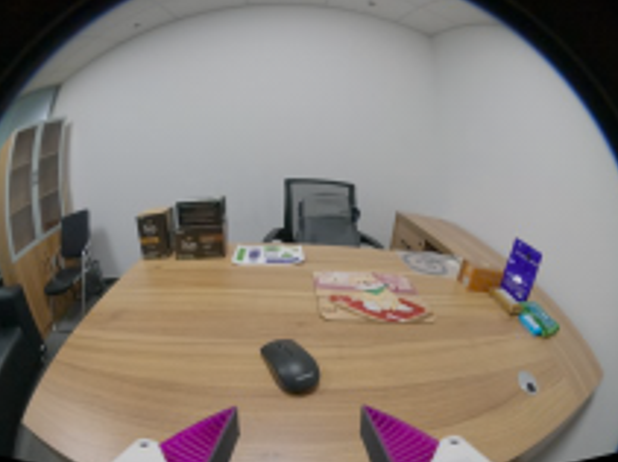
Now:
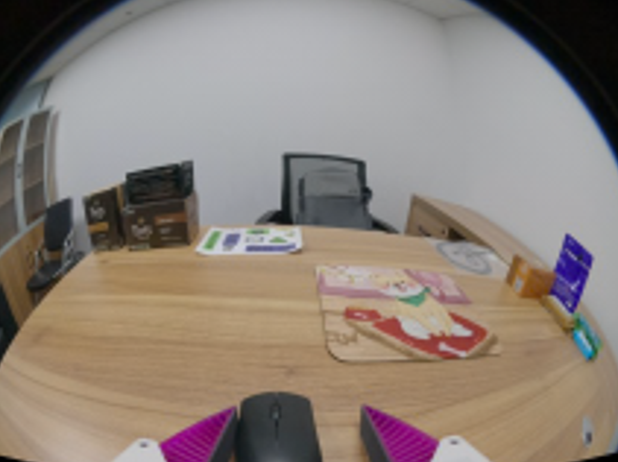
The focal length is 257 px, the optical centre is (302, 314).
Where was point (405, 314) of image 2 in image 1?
[368, 298]
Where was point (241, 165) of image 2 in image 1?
[247, 186]
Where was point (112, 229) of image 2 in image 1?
[162, 243]
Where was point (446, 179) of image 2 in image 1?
[430, 195]
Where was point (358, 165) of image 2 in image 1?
[349, 188]
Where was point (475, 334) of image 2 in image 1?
[415, 310]
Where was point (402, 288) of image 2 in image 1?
[368, 284]
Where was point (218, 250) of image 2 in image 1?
[246, 261]
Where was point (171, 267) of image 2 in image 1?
[216, 272]
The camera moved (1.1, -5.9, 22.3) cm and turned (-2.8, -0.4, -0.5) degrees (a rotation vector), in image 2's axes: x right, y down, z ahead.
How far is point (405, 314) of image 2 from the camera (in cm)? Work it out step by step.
Same point in image 1: (368, 298)
Lens distortion: too large to triangulate
Depth ≈ 32.3 cm
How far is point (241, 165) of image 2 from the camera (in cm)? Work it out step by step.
Same point in image 1: (247, 186)
Lens distortion: too large to triangulate
Depth ≈ 139.3 cm
